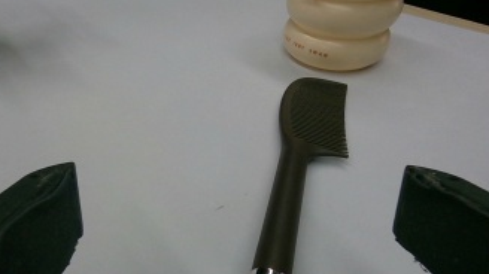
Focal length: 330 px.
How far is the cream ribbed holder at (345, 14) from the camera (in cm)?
28.6
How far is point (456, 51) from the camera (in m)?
0.331
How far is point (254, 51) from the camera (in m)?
0.348
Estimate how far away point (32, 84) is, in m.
0.313
